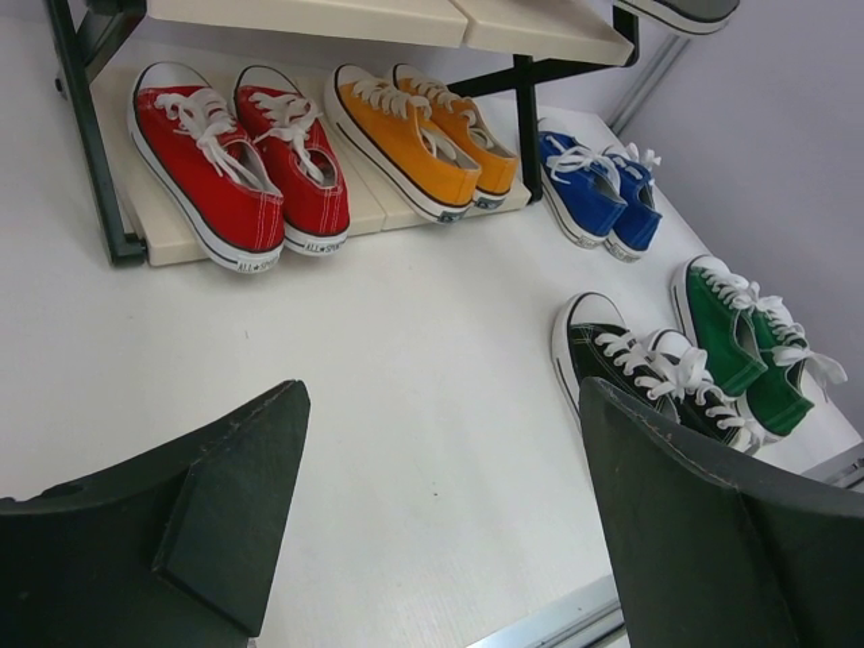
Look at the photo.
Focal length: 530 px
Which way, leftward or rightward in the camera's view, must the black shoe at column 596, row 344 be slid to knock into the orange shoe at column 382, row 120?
Leftward.
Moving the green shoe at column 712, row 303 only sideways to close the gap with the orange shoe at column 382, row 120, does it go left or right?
Left.
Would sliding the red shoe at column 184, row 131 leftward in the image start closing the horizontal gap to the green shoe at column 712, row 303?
No.
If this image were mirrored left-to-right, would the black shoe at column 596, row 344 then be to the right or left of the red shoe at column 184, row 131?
Left.
